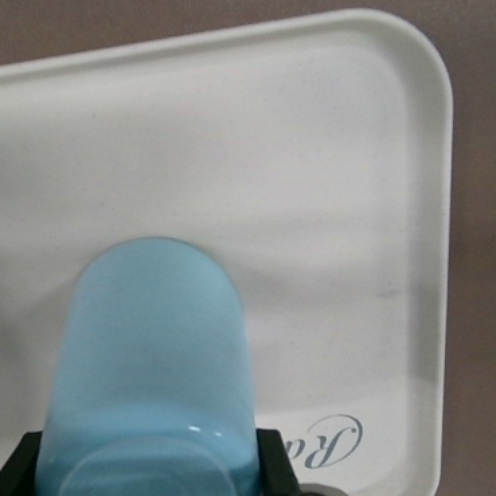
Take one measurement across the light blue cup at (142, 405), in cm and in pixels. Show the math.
Physical size ≈ 5.4 cm
Endpoints: (50, 405), (253, 405)
Size in pixels = 253 − 50 = 203 px
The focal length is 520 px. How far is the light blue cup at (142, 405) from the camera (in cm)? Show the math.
Distance from the camera = focal length × physical size ÷ size in pixels = 520 × 5.4 ÷ 203 = 13.8 cm
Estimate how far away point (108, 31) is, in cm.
16.4
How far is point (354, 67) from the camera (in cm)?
17.0
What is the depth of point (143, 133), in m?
0.17
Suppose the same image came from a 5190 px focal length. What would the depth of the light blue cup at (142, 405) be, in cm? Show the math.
Distance from the camera = focal length × physical size ÷ size in pixels = 5190 × 5.4 ÷ 203 = 138.1 cm
